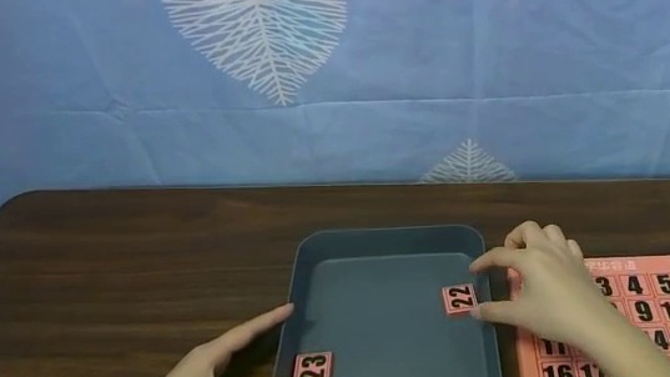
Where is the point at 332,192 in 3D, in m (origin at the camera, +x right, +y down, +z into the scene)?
(-0.002, 0.004, 0.770)

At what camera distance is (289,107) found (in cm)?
66.5

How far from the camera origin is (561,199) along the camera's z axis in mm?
667

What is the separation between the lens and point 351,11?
1.861 feet

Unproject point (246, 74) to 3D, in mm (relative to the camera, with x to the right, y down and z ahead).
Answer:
(-90, -130, 631)

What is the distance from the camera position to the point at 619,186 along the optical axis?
2.230 ft

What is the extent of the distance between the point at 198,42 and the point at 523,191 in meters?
0.404

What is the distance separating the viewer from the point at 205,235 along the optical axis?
2.358 ft

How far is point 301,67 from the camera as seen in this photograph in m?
0.625

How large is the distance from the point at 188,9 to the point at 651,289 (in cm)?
53.5

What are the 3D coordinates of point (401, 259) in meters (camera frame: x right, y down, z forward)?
(0.068, 0.080, 0.629)

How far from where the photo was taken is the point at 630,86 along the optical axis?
0.587 meters

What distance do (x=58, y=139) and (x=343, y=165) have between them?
1.005ft

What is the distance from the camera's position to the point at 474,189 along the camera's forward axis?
724 millimetres

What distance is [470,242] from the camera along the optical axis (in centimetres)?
61.5
